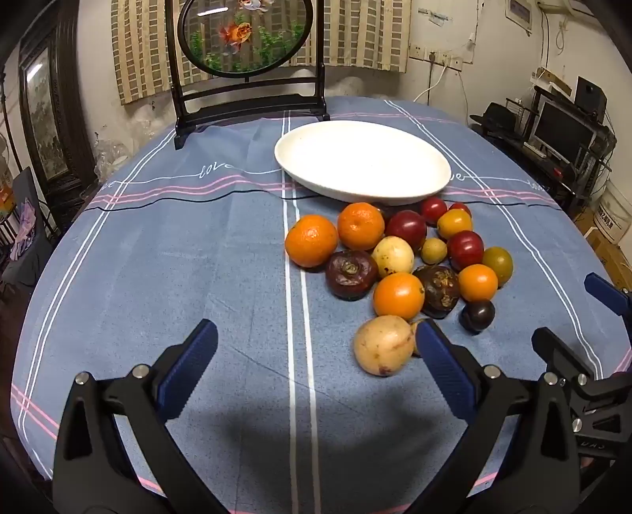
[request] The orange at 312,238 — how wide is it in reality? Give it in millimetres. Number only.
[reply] 38
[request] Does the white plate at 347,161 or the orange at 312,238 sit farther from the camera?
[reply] white plate
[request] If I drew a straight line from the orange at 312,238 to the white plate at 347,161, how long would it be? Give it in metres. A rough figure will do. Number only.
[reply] 0.21
